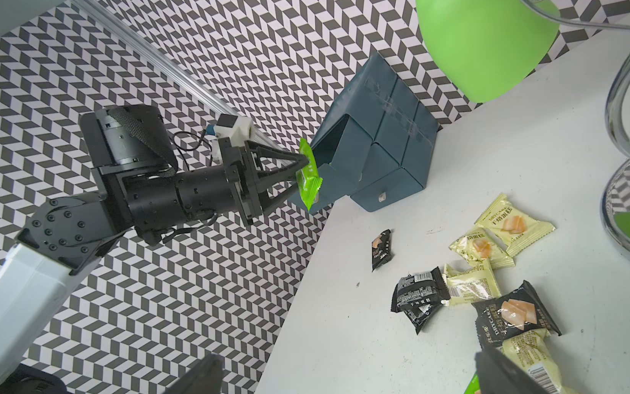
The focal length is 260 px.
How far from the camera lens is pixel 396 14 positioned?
497 millimetres

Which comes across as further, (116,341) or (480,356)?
(116,341)

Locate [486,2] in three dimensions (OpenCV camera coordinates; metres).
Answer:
(0.128, -0.135, 0.191)

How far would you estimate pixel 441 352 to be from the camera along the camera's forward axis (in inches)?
11.76

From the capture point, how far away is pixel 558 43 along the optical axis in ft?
1.338

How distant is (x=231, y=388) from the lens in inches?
27.72

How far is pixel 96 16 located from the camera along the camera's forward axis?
0.796m

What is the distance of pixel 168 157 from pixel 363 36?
0.456 metres

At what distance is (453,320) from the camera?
30.8cm

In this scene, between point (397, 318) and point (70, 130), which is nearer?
point (397, 318)

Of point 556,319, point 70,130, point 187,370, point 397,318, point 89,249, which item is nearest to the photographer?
point 187,370

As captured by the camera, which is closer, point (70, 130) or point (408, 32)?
point (408, 32)

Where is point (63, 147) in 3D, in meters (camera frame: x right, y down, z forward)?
(-0.622, -0.112, 0.686)

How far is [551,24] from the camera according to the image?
0.192 m

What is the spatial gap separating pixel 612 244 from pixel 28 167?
3.406 feet

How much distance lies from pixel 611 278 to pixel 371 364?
299mm

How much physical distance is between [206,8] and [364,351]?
0.791m

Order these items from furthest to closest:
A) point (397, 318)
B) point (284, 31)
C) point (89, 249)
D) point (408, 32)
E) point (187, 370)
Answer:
point (284, 31), point (408, 32), point (397, 318), point (89, 249), point (187, 370)

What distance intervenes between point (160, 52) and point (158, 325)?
759mm

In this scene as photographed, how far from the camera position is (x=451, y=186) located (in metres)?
0.450

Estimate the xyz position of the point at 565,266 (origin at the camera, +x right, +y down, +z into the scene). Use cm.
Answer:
(26.1, 6.7, 24.6)

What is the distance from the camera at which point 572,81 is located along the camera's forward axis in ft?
1.185

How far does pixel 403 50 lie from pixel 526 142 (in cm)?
29.5
